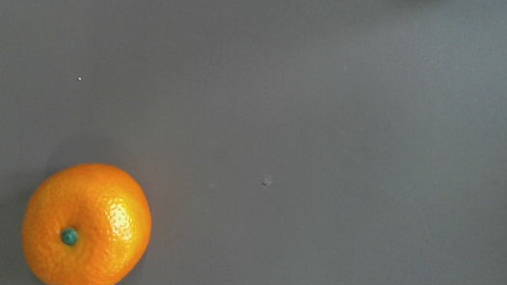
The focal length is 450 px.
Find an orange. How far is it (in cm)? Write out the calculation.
Position in the image: (86, 232)
Edge pixels: (22, 228), (150, 228)
Span in the image = 150 - 22 = 128 px
True span: about 7.0 cm
Distance = focal length * true span / span in the image = 450 * 7.0 / 128 = 24.6 cm
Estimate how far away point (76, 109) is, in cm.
30.1
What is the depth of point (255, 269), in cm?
28.1
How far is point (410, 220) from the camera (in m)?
0.279
